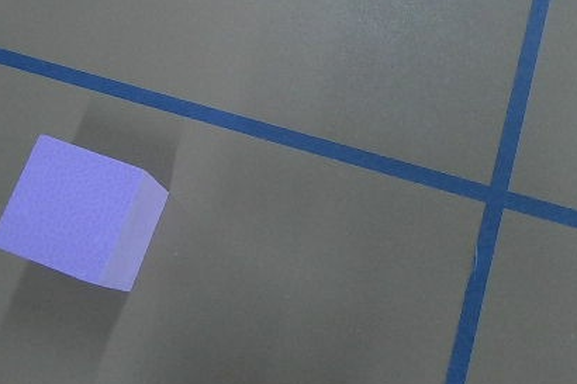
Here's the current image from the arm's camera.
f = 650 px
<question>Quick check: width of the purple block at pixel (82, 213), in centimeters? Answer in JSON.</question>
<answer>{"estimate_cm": 8.0}</answer>
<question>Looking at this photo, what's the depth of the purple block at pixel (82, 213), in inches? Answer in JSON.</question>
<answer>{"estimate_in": 12.8}</answer>
